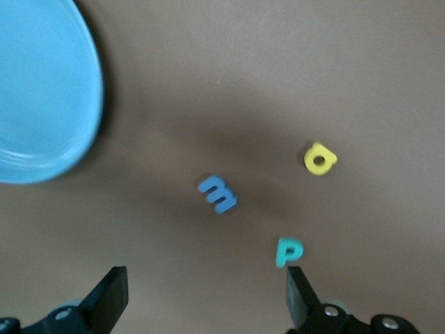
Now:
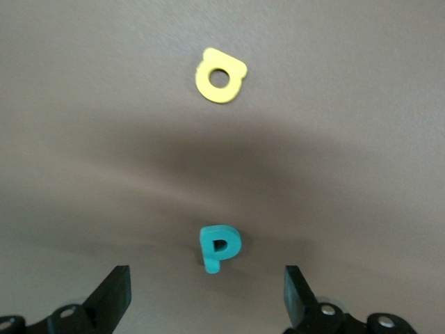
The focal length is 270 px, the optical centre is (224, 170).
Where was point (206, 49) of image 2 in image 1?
[315, 142]
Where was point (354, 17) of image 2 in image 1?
[408, 143]
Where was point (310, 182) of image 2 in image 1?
[354, 227]
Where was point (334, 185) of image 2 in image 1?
[368, 232]
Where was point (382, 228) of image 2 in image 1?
[391, 263]
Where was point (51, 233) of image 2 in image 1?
[186, 224]
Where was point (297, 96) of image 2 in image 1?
[361, 178]
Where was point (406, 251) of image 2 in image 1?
[402, 279]
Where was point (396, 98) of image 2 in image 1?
[420, 191]
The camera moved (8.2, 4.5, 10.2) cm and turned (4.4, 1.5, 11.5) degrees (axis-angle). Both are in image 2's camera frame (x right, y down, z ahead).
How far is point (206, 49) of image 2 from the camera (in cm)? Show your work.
In image 1: (315, 142)
Lens distortion: small
Without the rotation = (315, 142) rotated by (-4.4, -1.5, -11.5) degrees = (301, 146)
Shift in y = 146 − 49 = 97 px
Pixels from centre = 146 − 170 = -24 px
Depth = (focal length × move down − pixels from centre × move ahead) / shift = (270 × 4.5 − (-24) × 10.2) / 97 = (1215 − (-244.8)) / 97 = 1459.8 / 97 = 15.0 cm
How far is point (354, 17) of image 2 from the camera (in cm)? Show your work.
In image 1: (408, 143)
Lens distortion: small
Without the rotation = (408, 143) rotated by (-4.4, -1.5, -11.5) degrees = (389, 130)
Shift in y = 130 − 17 = 113 px
Pixels from centre = 130 − 170 = -40 px
Depth = (focal length × move down − pixels from centre × move ahead) / shift = (270 × 4.5 − (-40) × 10.2) / 113 = (1215 − (-408)) / 113 = 1623 / 113 = 14.4 cm
